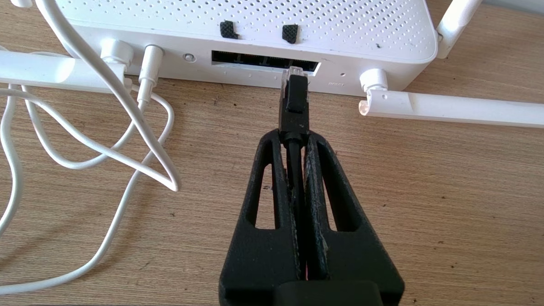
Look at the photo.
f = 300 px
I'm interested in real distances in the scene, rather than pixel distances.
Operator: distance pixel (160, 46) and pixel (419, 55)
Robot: 13.0 centimeters
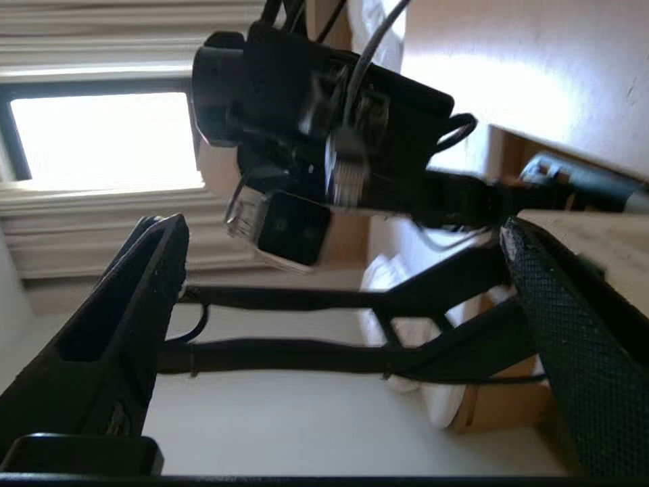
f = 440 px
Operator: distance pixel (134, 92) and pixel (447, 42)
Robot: 214.4 centimeters
